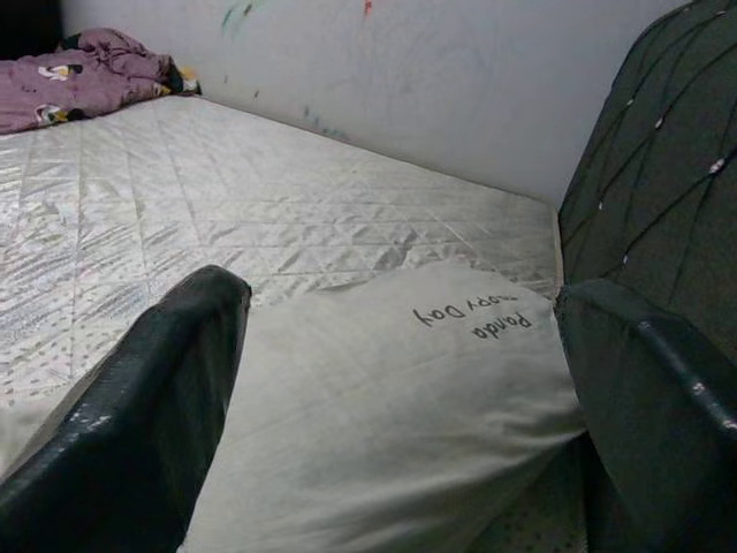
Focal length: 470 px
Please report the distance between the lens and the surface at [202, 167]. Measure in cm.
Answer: 109.8 centimetres
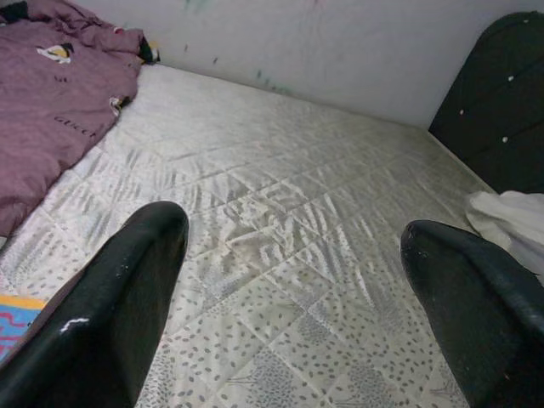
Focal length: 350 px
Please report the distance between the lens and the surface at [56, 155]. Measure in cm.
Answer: 66.8 centimetres
